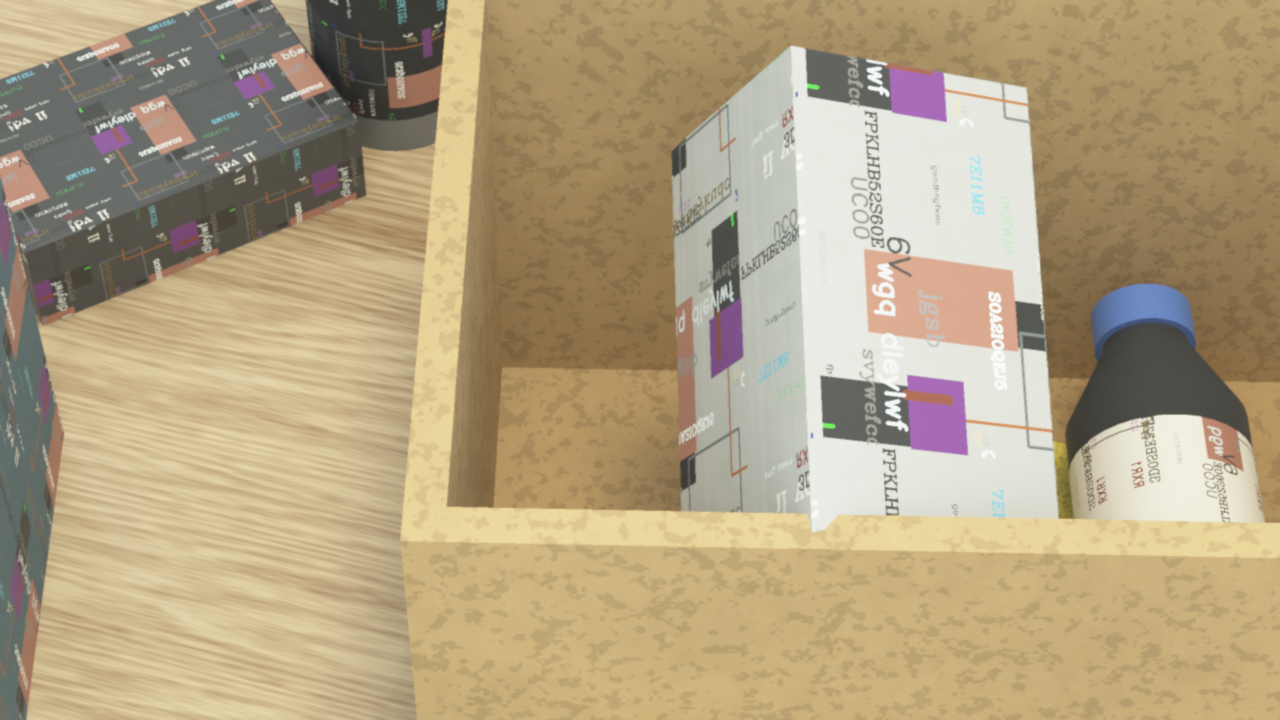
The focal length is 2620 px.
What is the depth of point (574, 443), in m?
0.82
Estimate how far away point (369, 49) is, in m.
0.87
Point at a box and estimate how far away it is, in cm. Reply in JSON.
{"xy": [861, 298], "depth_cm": 62.2}
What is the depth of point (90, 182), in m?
0.85
